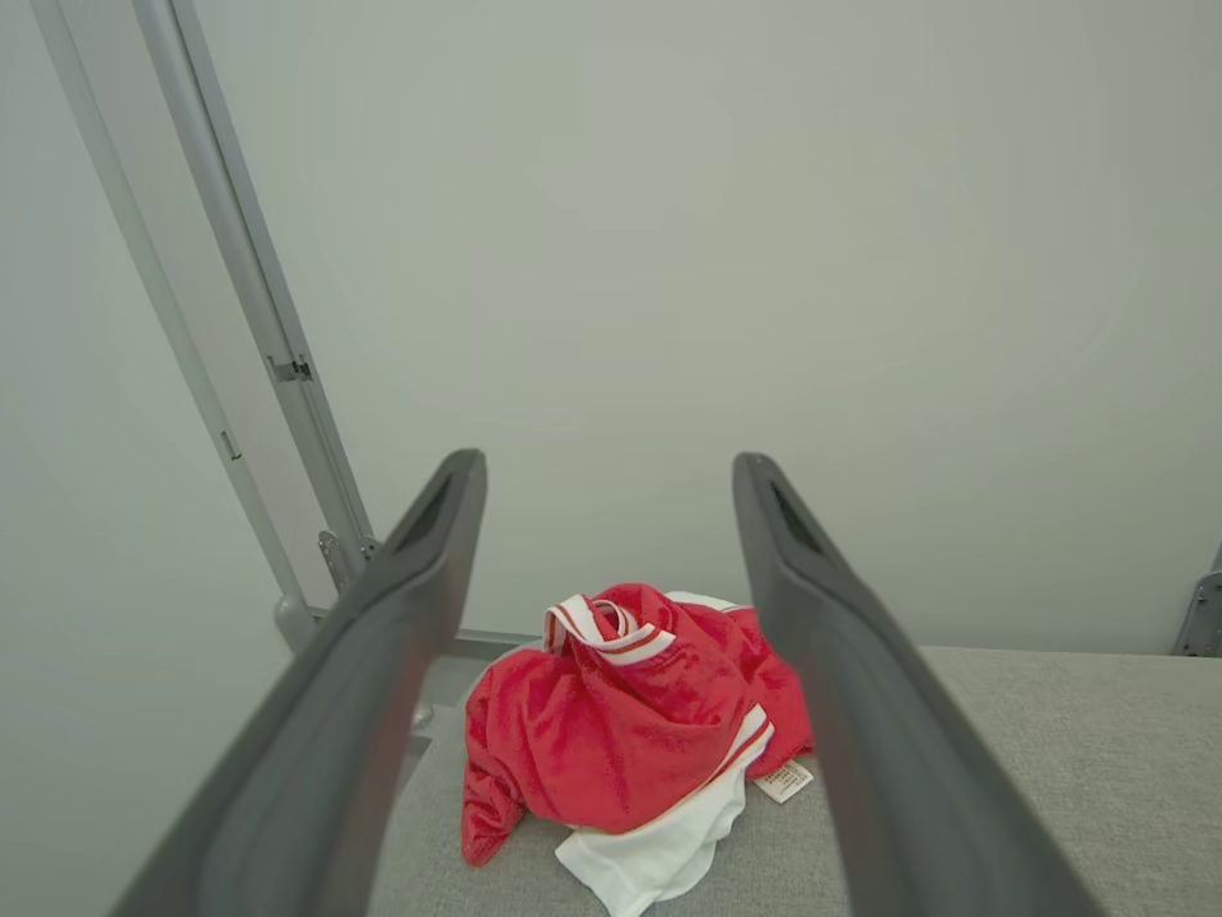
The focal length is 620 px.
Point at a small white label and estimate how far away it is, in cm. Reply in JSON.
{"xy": [789, 778], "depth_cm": 33.3}
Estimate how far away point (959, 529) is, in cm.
63.5
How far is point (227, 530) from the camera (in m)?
0.676
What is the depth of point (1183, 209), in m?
0.467
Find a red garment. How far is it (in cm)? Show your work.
Location: (602, 717)
Edge pixels: (590, 600), (644, 823)
Size in pixels = √((644 - 590)² + (823 - 600)²) = 229 px
Actual size ≈ 12.1 cm
Distance = focal length · actual size / size in pixels = 620 · 12.1 / 229 = 32.8 cm
